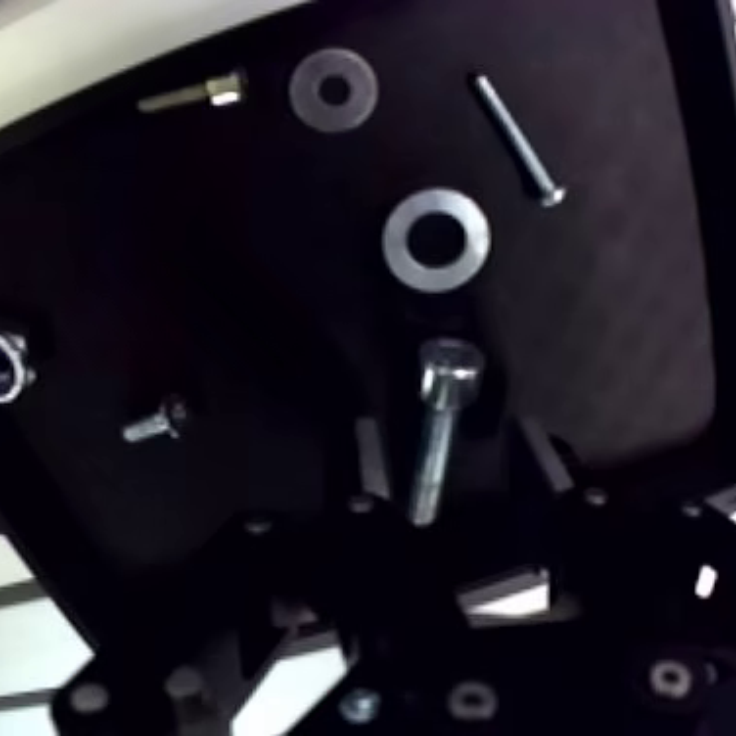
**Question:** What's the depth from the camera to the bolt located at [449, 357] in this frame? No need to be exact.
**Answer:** 7 in

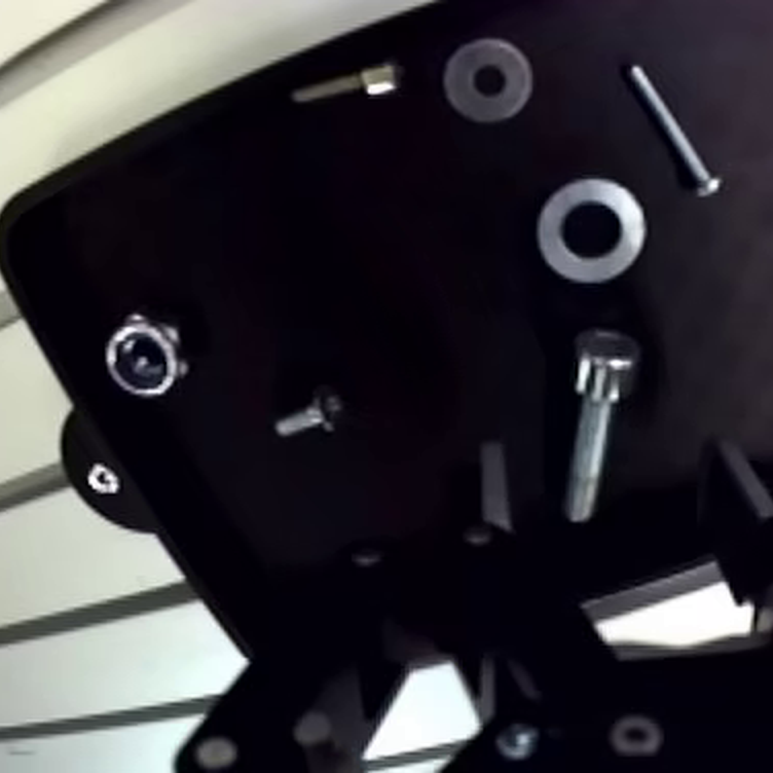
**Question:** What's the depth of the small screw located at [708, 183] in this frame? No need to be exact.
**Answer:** 6 in

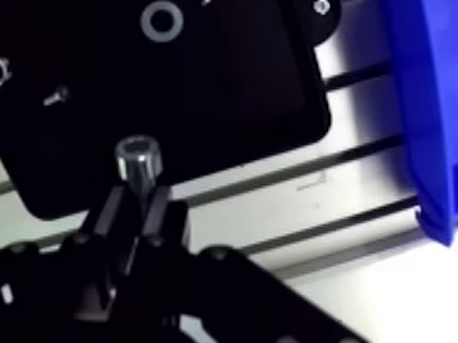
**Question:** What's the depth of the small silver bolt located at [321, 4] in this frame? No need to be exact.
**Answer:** 10 in

